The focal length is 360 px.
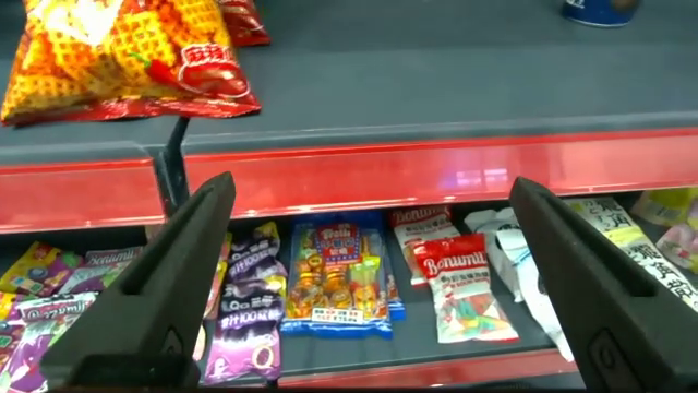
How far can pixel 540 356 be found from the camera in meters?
0.52

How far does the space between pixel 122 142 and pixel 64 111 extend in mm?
47

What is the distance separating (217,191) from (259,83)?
0.572 ft

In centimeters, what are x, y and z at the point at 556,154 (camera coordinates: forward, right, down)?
(22.0, 12.9, -2.9)

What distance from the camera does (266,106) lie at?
241 millimetres

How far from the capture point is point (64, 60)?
19.4 cm

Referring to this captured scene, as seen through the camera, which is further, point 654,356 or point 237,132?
point 237,132

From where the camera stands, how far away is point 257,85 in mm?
262

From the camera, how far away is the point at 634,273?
0.08 metres

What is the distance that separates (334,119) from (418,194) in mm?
70

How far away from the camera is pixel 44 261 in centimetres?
60.0

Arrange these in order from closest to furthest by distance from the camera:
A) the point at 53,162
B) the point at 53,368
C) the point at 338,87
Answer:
1. the point at 53,368
2. the point at 53,162
3. the point at 338,87

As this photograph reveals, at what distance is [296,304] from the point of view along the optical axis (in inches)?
20.46

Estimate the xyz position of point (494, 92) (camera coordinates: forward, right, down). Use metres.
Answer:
(0.253, 0.104, -0.077)

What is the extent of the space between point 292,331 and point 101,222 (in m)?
0.34

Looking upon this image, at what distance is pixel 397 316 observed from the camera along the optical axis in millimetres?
542

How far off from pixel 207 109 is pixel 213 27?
51 millimetres

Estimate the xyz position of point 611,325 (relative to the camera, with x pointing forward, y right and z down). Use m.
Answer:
(0.076, 0.056, 0.027)

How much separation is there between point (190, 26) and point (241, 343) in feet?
1.41

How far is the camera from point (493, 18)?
0.36 m

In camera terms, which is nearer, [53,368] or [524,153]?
[53,368]

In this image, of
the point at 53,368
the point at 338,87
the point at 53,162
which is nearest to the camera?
the point at 53,368

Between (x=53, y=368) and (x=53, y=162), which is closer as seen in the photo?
(x=53, y=368)
